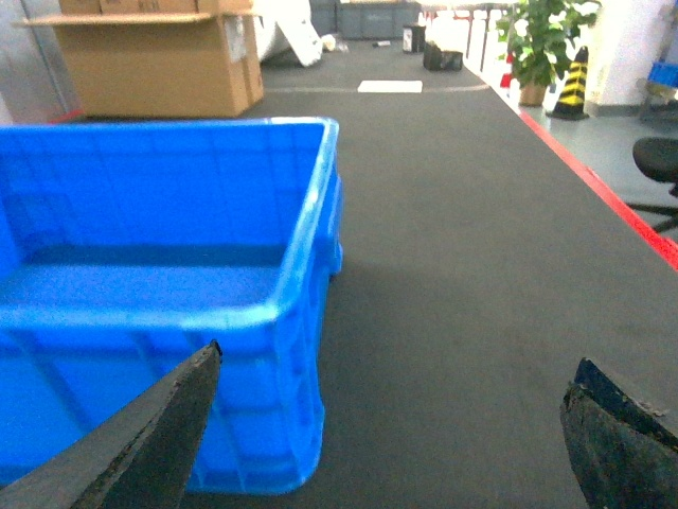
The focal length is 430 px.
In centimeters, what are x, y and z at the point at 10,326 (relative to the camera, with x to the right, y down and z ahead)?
(-16.7, 3.1, 20.9)

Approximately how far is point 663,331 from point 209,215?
1.705ft

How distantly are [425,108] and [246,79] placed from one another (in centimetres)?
51.4

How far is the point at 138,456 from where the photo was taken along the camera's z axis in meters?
0.069

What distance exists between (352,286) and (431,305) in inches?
3.68

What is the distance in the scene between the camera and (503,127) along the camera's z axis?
1.028 metres

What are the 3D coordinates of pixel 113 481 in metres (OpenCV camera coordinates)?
(-0.036, 0.034, 0.065)

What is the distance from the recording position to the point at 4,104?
1.068 metres

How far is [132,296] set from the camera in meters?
0.479

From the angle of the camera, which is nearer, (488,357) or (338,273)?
(488,357)

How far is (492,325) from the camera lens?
43.9 centimetres

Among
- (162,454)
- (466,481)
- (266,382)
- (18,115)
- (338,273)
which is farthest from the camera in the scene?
(18,115)

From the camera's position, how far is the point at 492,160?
84.9 centimetres

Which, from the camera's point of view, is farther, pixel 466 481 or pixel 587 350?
pixel 587 350

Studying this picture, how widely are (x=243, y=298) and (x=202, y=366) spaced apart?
380 millimetres

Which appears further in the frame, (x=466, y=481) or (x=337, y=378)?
(x=337, y=378)

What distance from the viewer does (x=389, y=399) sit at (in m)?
0.362

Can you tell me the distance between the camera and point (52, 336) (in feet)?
0.723

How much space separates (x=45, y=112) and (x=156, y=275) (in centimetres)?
102.7

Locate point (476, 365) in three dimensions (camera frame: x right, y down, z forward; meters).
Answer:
(0.120, 0.095, 0.392)

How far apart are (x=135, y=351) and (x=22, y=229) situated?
1.479 ft

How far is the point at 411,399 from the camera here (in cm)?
36.2

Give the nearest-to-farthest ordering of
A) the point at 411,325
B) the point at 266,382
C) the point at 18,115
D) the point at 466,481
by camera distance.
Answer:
the point at 266,382, the point at 466,481, the point at 411,325, the point at 18,115
